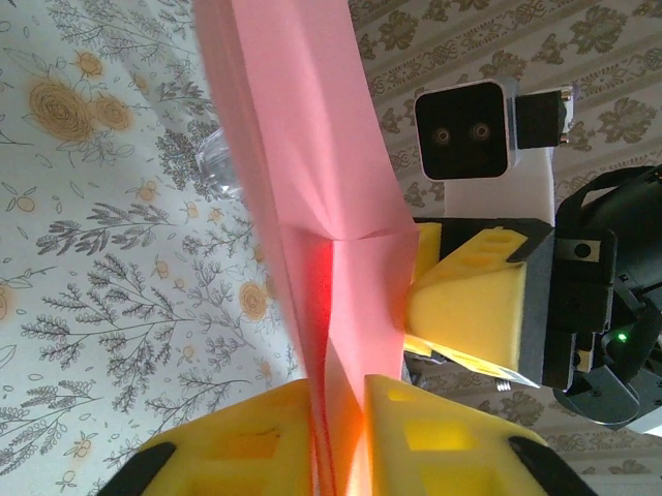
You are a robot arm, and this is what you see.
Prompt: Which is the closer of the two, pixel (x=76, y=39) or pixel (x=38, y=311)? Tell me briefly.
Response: Pixel (x=38, y=311), by the look of it.

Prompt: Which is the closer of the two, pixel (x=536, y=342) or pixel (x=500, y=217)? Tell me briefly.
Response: Pixel (x=536, y=342), by the look of it.

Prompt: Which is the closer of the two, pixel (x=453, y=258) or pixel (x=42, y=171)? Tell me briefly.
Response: Pixel (x=453, y=258), by the look of it.

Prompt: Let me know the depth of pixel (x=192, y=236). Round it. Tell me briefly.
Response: Somewhere near 0.35 m.

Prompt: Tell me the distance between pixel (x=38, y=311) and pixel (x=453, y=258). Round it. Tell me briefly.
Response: Roughly 0.23 m in a straight line.

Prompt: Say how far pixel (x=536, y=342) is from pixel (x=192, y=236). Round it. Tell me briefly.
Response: Just about 0.29 m.

